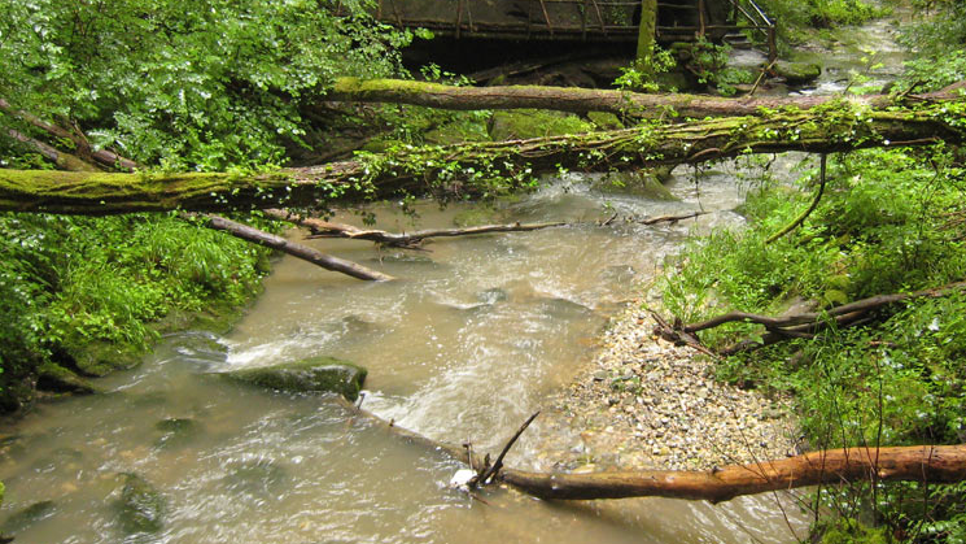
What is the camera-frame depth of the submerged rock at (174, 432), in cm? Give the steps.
Edges: (157, 436), (200, 429)
Physical size across the view ≈ 33.4 cm
Apparent size = sqrt((200 - 157)^2 + (436 - 429)^2) = 44 px
Focal length ≈ 650 px
Distance from the camera = focal length * physical size / apparent size = 650 * 33.4 / 44 = 493.4 cm
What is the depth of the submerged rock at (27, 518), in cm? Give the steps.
Edges: (0, 532), (52, 501)
Physical size across the view ≈ 37.8 cm
Apparent size = sqrt((52 - 0)^2 + (532 - 501)^2) = 61 px
Distance from the camera = focal length * physical size / apparent size = 650 * 37.8 / 61 = 402.8 cm
